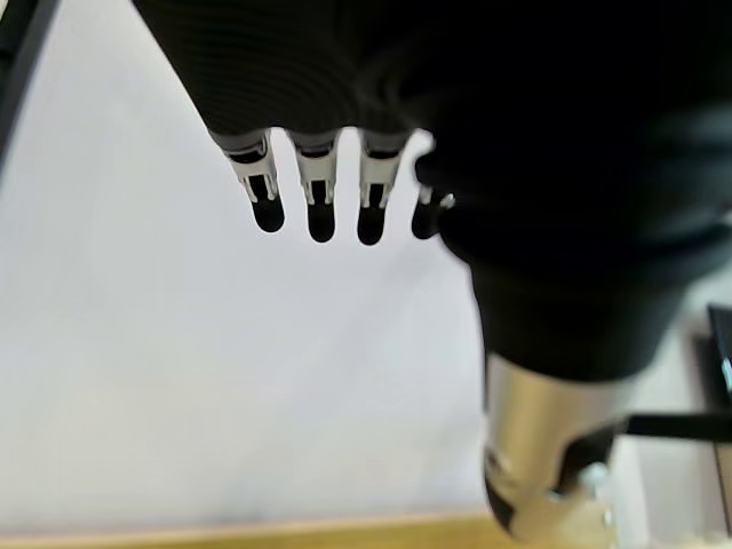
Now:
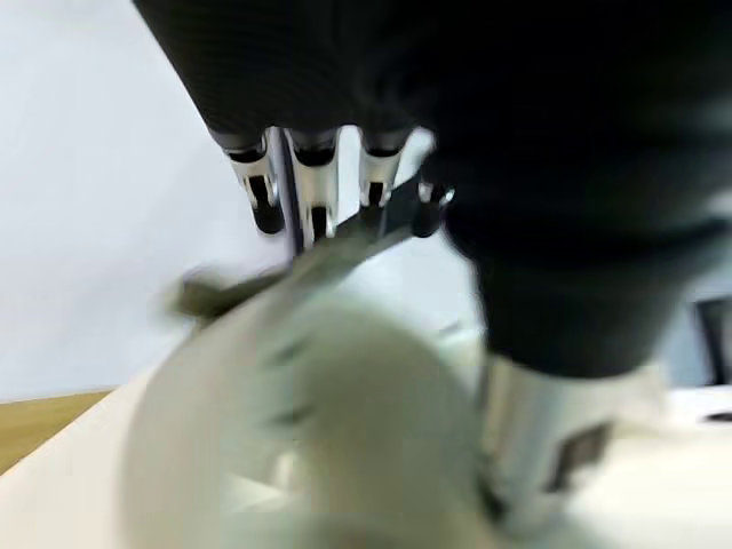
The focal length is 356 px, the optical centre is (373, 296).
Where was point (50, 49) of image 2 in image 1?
[455, 324]
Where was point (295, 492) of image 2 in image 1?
out of view
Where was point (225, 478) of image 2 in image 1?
out of view
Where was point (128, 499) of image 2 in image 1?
out of view
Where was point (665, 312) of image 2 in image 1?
on the gripper
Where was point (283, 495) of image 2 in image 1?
out of view
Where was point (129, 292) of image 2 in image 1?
hidden
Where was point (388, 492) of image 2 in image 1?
out of view
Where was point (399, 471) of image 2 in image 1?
out of view
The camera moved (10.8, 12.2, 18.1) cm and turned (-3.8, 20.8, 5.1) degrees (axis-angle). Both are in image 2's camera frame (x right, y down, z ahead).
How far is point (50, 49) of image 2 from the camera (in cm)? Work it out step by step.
In image 1: (455, 324)
Lens distortion: small
Without the rotation = (455, 324) rotated by (3.8, -20.8, -5.1) degrees = (325, 298)
Parallax in x = 325 − 50 = 275 px
Pixels from centre = 325 − 373 = -48 px
Depth = (focal length × move right − pixels from centre × move ahead) ÷ parallax = (356 × 10.8 − (-48) × 18.1) ÷ 275 = (3844.8 − (-868.8)) ÷ 275 = 4713.6 ÷ 275 = 17.1 cm
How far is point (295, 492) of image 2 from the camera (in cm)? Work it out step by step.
In image 1: out of view, so can't triangulate
Depth ≈ 9.1 cm
